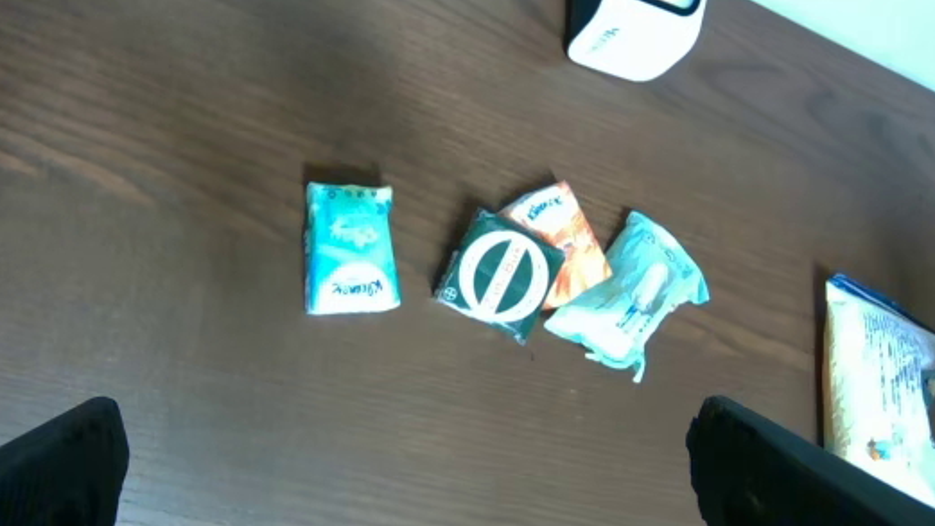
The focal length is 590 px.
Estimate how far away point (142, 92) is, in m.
0.34
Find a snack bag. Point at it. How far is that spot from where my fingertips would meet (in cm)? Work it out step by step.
Where the fingertips would meet: pixel (398, 431), depth: about 9.5 cm
Snack bag: pixel (548, 212), depth: about 38.9 cm
Forward = object depth - fingertip depth = 38.9 - 9.5 = 29.4 cm
Right of the fingertips: about 9.7 cm
Down from the fingertips: about -4.2 cm
Total distance = sqrt(forward^2 + right^2 + down^2) = sqrt(29.4^2 + 9.7^2 + (-4.2)^2) = 31.2 cm
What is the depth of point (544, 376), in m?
0.40
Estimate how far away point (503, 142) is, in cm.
42.5
